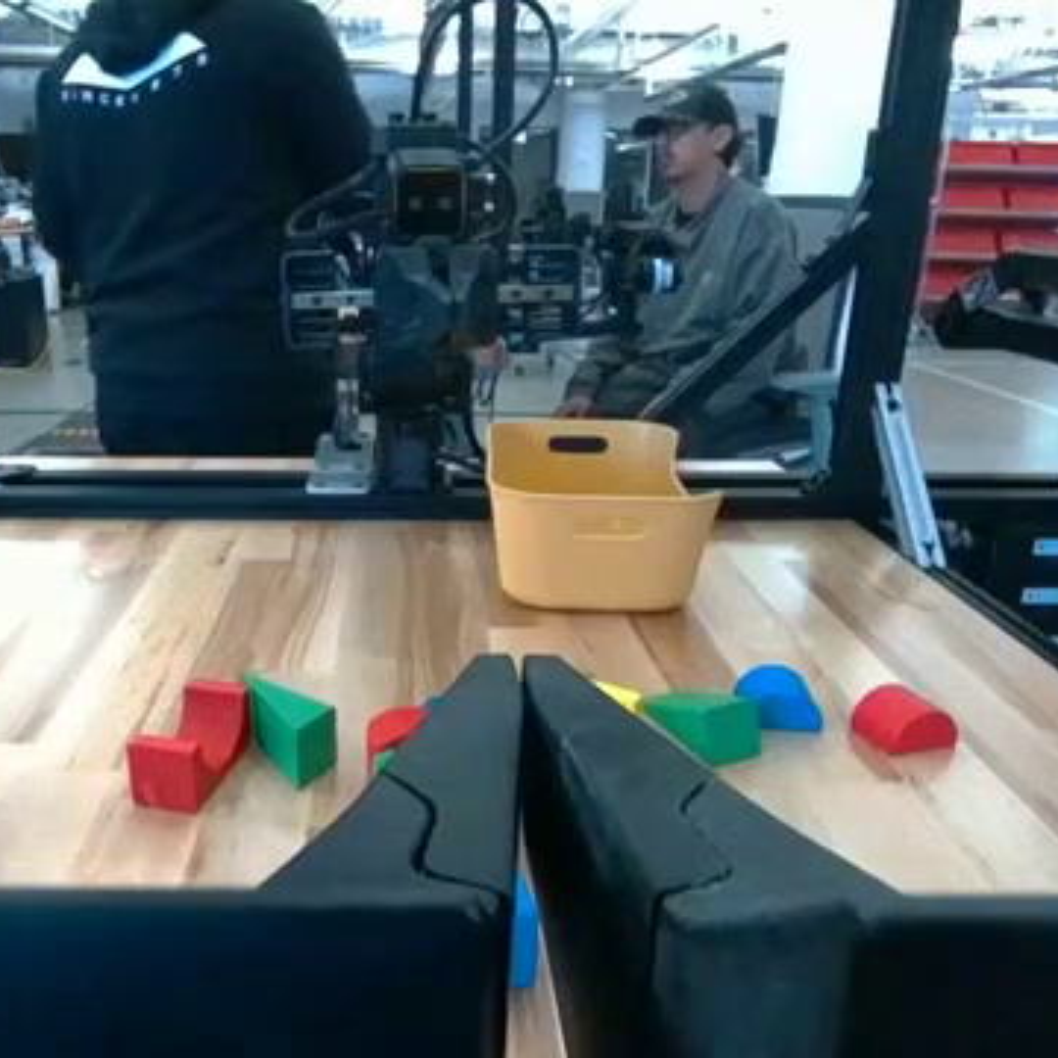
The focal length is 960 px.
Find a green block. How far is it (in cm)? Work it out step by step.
Position in the image: (292, 721)
Opposite edges: (288, 688), (303, 787)
Size in the image = √((303 - 288)² + (787 - 688)²) = 100 px
Physical size ≈ 4.4 cm
Distance from the camera = focal length × physical size / size in the image = 960 × 4.4 / 100 = 42.2 cm
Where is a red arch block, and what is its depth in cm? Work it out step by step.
Position in the image: (180, 765)
Opposite edges: (138, 802), (246, 694)
Size in the image = √((246 - 138)² + (802 - 694)²) = 153 px
Physical size ≈ 6.6 cm
Distance from the camera = focal length × physical size / size in the image = 960 × 6.6 / 153 = 41.4 cm
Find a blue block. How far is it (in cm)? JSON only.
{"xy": [774, 686], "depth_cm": 46.8}
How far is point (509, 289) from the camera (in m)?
0.603
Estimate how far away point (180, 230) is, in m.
1.023
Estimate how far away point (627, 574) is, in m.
0.568
